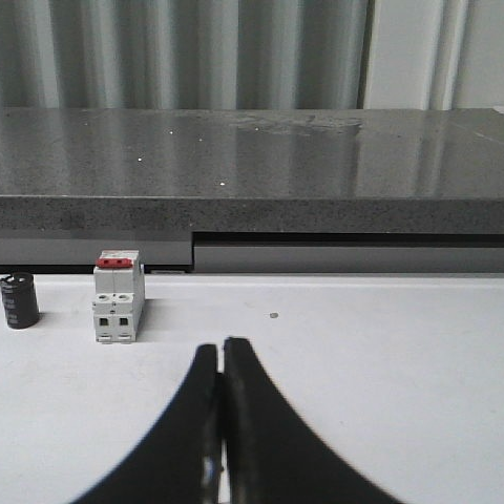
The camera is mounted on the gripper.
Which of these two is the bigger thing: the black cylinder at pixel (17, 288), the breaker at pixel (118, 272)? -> The breaker.
